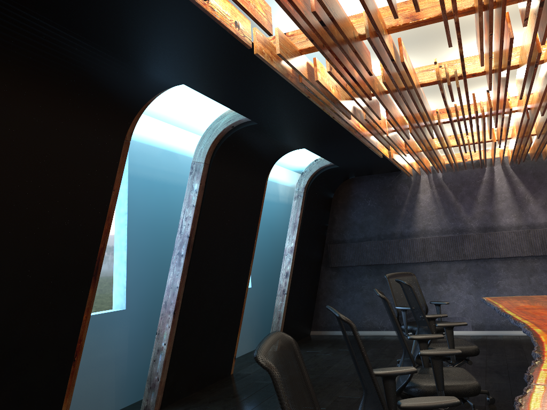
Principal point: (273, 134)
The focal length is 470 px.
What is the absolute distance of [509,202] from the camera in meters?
8.48

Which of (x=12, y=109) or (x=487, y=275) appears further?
(x=487, y=275)

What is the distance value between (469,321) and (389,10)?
276 inches

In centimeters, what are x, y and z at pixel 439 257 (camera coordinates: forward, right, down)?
(875, 310, 228)

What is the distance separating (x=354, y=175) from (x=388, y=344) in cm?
316

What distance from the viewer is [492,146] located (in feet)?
24.7

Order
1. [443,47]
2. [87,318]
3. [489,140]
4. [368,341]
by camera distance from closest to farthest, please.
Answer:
[87,318]
[443,47]
[489,140]
[368,341]

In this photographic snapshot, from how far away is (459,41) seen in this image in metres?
3.31

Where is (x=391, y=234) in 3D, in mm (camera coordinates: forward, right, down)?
(9209, 2315, 1954)

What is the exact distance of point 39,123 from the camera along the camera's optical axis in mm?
3432

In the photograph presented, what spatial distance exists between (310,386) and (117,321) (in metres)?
4.15

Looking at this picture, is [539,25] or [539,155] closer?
[539,25]

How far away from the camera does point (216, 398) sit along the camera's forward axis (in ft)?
17.7

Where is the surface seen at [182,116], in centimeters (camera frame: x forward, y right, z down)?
(668, -130, -26)

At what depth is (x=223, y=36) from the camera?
3.27m

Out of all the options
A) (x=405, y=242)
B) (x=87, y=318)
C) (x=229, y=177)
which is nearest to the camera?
(x=87, y=318)

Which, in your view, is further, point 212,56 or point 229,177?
point 229,177

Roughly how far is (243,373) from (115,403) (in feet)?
6.43

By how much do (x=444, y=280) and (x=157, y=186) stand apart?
18.3 feet

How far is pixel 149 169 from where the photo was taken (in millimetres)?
6380

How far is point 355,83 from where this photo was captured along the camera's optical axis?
415 centimetres

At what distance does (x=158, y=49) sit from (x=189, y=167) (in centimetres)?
408

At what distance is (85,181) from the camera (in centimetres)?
387
